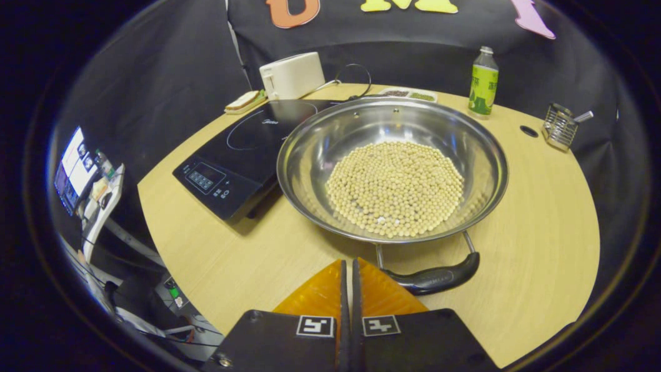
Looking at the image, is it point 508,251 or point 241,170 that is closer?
point 508,251

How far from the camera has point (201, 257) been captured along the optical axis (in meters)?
0.231

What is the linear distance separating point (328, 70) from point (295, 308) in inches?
35.76

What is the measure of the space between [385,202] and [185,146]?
2.148 ft

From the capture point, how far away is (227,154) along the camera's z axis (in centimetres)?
32.0

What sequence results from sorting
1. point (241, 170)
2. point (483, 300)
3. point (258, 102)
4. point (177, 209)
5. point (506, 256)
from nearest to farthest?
point (483, 300), point (506, 256), point (241, 170), point (177, 209), point (258, 102)

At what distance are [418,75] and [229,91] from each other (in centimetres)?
89.5

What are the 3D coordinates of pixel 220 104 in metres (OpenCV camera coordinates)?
(-0.569, -0.466, 0.827)

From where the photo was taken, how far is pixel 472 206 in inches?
7.05

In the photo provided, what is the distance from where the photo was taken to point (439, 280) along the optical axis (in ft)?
0.407

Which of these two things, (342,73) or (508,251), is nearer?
(508,251)

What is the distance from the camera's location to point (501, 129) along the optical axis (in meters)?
0.319

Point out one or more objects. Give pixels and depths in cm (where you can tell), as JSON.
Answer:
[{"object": "round wooden table", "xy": [538, 254]}, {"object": "small plate", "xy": [237, 110], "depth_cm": 59.3}, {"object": "divided snack tray", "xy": [408, 93], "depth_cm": 48.1}]

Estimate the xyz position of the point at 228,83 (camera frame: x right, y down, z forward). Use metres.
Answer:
(-0.545, -0.596, 0.809)

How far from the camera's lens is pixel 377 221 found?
8.64 inches

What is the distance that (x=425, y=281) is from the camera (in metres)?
0.127

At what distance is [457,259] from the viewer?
0.170 metres

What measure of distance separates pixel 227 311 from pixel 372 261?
0.188 metres
